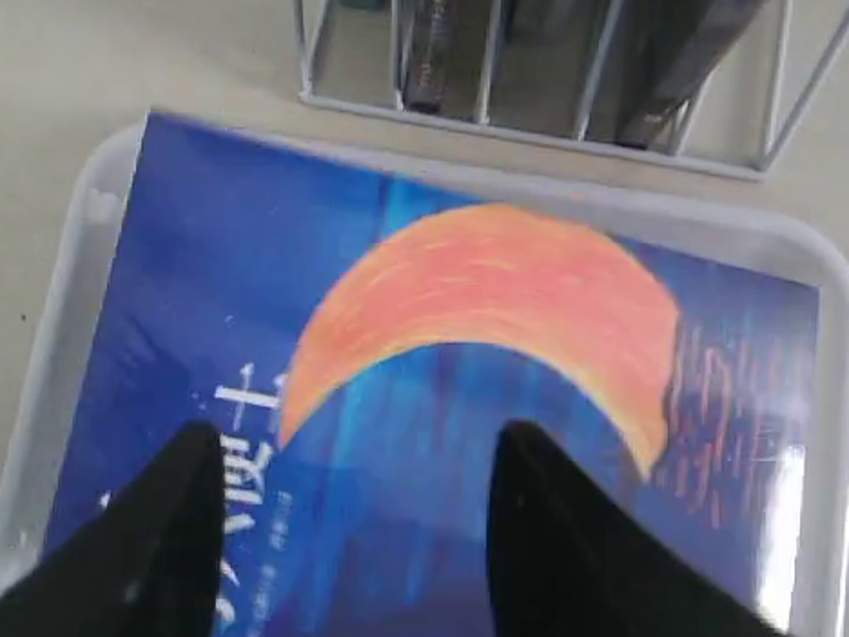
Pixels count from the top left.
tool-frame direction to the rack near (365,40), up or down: Up.
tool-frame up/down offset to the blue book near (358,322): 2 centimetres down.
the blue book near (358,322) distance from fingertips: 10 centimetres.
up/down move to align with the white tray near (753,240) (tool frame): 3 centimetres down.
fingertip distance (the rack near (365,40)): 23 centimetres.
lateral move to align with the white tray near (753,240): 13 centimetres right.
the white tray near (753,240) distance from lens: 29 centimetres.
